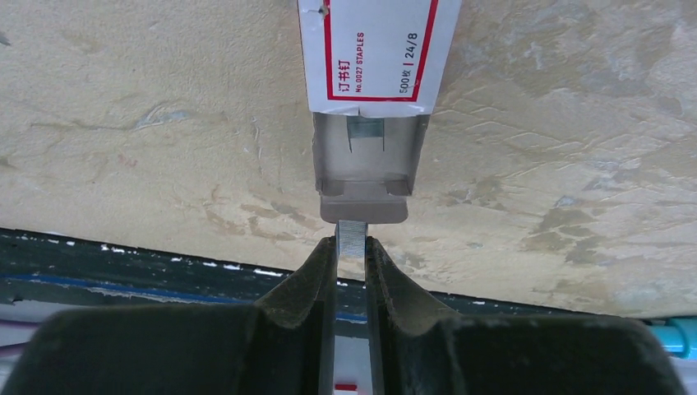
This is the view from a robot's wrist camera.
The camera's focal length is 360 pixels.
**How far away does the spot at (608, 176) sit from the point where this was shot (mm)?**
151

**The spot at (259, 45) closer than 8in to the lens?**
yep

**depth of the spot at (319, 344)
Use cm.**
6.6

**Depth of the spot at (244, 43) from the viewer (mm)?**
105

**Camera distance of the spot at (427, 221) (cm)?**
18.5

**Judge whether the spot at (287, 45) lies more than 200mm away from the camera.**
nope

